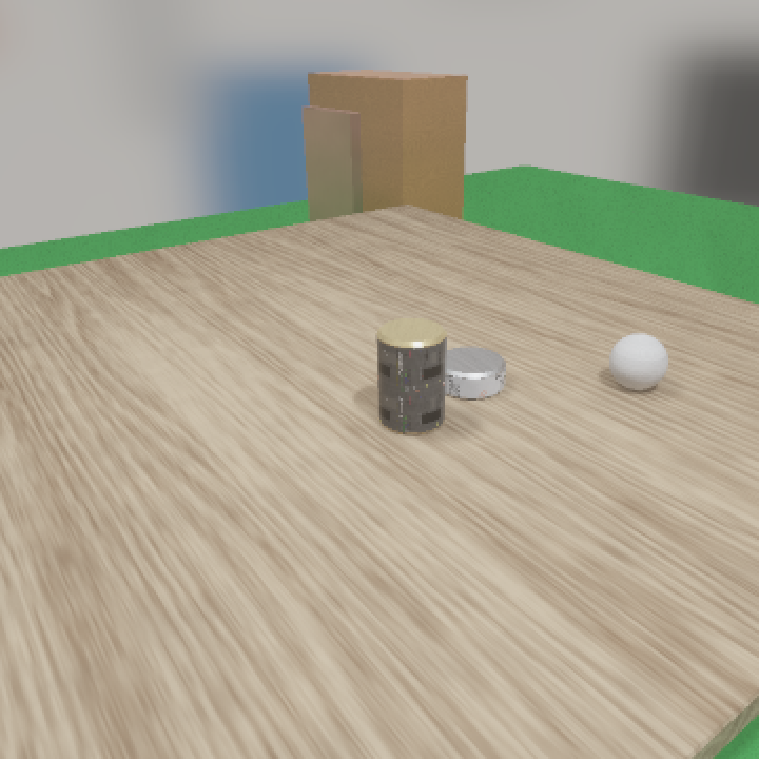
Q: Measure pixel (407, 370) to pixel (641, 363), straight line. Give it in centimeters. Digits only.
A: 28.5
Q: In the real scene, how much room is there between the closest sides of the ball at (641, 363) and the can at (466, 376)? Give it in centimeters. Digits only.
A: 12.3
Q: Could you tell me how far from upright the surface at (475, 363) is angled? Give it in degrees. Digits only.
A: 89
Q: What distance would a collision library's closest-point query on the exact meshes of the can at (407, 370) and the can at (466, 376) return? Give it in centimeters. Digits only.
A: 3.2
